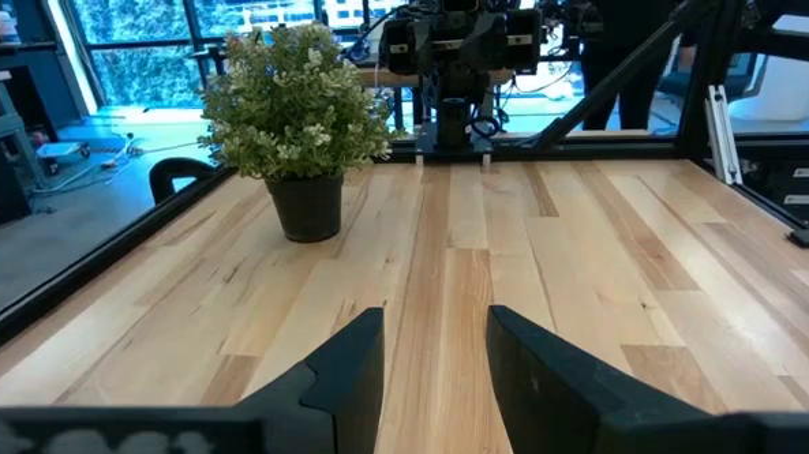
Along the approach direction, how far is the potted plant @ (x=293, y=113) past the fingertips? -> 314 mm.
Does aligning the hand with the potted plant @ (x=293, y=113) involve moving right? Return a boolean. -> False
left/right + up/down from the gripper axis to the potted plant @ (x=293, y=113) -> 105 mm to the left, 35 mm up.
